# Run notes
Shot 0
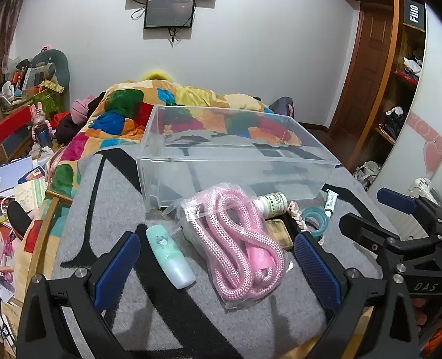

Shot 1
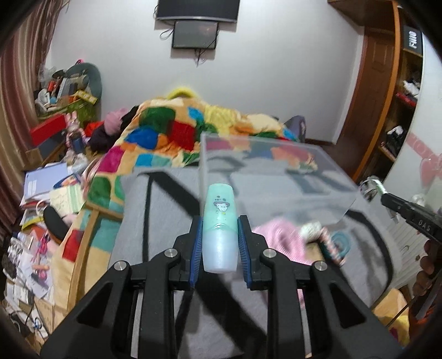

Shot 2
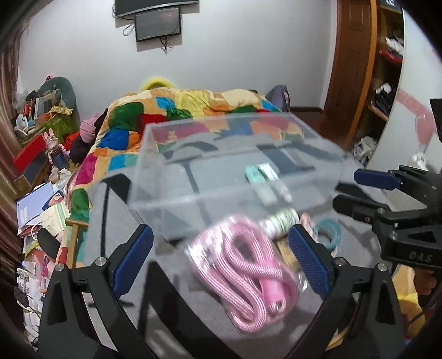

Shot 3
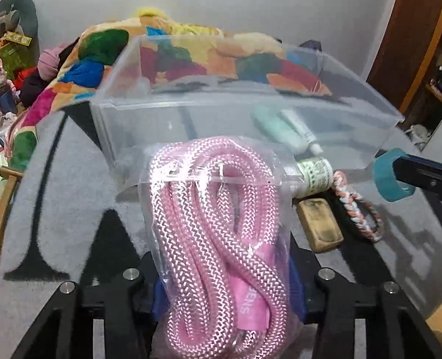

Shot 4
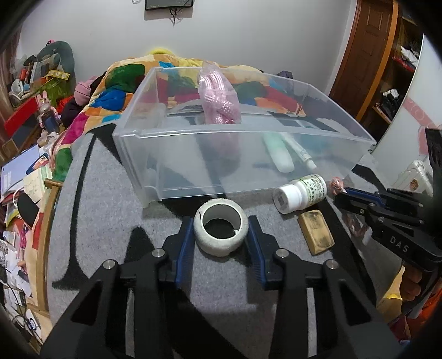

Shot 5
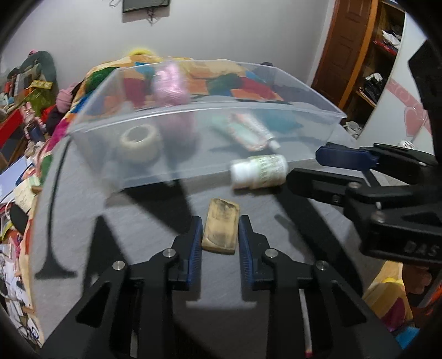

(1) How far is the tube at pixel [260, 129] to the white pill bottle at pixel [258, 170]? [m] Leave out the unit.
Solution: 0.03
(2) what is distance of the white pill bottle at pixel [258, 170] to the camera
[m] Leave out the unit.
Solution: 0.14
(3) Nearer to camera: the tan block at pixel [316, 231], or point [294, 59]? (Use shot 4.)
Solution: tan block at pixel [316, 231]
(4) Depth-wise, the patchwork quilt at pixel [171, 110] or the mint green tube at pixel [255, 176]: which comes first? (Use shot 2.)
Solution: mint green tube
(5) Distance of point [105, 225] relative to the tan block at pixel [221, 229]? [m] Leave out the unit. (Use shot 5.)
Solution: 0.10
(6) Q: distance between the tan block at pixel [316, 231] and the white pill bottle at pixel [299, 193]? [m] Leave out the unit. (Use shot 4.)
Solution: 0.04
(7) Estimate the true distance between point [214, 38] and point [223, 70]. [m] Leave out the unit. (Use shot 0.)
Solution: 0.34
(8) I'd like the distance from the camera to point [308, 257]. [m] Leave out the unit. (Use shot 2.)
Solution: 0.08
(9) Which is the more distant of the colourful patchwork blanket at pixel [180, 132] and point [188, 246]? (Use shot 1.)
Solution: colourful patchwork blanket at pixel [180, 132]
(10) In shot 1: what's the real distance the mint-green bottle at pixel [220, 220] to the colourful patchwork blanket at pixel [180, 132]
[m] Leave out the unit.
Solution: 0.65
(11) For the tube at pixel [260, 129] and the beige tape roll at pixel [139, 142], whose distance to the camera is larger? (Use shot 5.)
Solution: tube
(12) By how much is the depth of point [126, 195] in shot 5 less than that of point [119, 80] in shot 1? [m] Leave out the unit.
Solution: 1.10
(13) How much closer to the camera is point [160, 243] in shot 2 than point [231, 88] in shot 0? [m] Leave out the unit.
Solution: 1.52
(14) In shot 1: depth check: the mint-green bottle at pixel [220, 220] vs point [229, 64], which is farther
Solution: point [229, 64]
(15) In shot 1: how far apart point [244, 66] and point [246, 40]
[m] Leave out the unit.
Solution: 0.30
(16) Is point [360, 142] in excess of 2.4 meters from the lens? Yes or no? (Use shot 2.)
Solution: No.
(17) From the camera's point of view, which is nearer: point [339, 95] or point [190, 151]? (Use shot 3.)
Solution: point [190, 151]
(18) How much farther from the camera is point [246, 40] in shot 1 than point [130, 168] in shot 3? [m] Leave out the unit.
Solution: 1.07
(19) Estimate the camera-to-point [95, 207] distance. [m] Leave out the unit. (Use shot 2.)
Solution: 0.21
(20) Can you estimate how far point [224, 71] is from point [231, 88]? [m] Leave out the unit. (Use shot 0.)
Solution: 0.19
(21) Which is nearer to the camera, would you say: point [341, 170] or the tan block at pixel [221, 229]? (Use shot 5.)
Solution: tan block at pixel [221, 229]
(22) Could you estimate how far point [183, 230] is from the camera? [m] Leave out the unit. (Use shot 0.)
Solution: 0.18
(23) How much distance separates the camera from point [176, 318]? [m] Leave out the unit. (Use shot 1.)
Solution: 0.12
